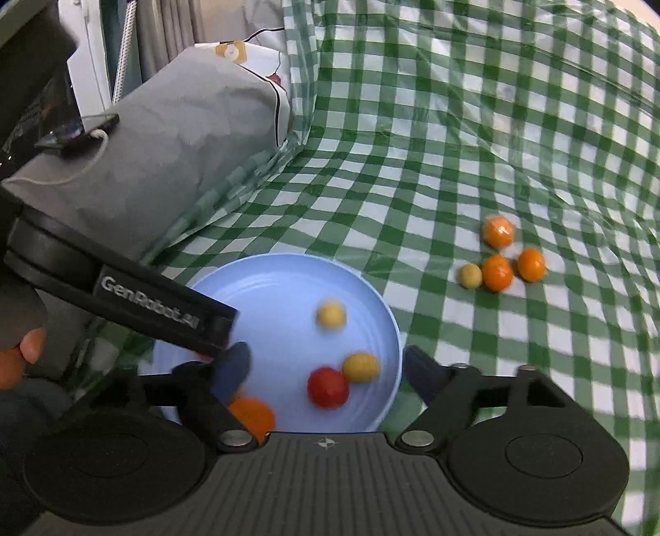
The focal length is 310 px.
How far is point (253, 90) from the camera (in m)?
0.39
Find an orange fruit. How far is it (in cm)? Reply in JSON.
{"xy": [496, 269], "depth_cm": 28.3}
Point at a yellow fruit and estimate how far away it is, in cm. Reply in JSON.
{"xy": [361, 367], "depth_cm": 21.8}
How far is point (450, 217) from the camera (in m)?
0.37
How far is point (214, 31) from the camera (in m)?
0.69
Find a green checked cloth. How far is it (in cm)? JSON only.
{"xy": [438, 116], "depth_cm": 44.9}
